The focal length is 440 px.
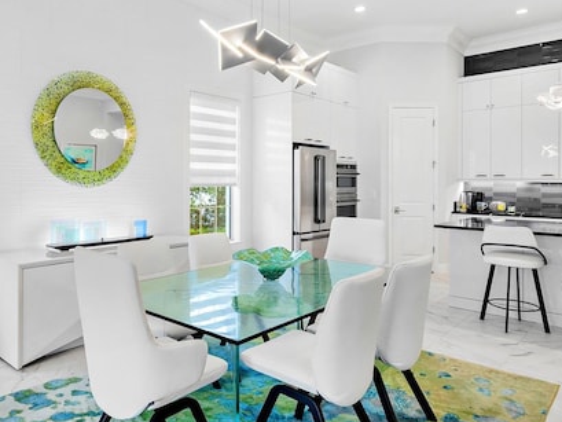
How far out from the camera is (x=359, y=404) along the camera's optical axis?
6.61ft

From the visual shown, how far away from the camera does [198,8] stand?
4681mm

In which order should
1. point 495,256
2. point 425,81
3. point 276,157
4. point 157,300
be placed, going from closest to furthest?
point 157,300
point 495,256
point 276,157
point 425,81

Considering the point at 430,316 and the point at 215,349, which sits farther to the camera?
the point at 430,316

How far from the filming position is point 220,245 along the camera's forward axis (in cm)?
329

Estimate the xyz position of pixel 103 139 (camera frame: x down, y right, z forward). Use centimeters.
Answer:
(-64, -160, 382)

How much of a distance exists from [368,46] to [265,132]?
2.13 m

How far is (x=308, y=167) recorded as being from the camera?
510 cm

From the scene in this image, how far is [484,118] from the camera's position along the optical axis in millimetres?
6396

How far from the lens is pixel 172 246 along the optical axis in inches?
152

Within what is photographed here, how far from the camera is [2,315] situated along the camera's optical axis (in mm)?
2933

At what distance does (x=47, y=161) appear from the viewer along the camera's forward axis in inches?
135

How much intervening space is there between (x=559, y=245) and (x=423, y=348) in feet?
5.40

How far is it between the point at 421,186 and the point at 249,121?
2496 mm

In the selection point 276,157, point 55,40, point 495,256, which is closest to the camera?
point 55,40

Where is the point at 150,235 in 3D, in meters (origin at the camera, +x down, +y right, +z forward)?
(0.23, -1.22, 4.01)

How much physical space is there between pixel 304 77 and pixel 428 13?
3.62m

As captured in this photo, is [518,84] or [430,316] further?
[518,84]

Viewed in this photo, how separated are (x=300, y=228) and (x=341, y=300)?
3.38 m

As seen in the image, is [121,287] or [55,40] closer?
[121,287]

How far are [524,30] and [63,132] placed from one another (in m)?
5.93

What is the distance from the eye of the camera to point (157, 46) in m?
4.28

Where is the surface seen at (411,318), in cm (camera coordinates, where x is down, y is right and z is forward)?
(49, 59, 214)
